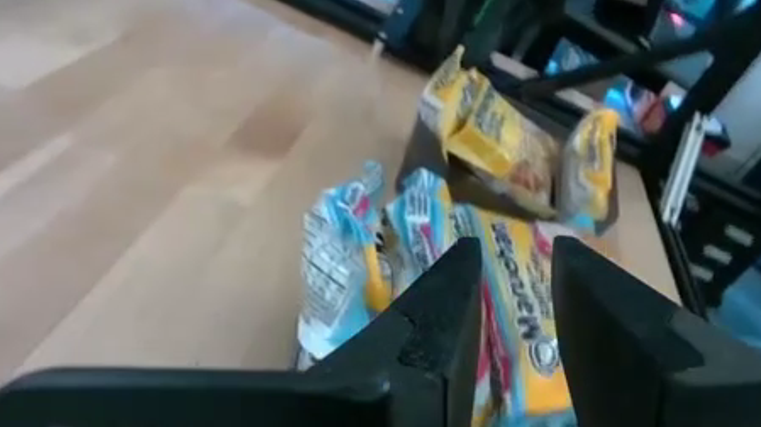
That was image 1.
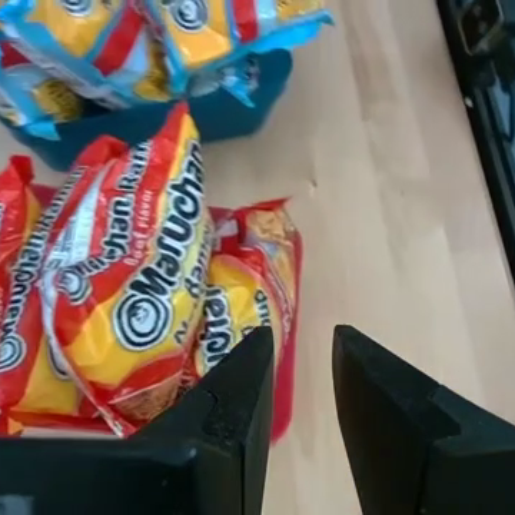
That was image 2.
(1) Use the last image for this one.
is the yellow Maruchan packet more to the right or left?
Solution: left
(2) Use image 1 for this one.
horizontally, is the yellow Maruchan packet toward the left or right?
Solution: right
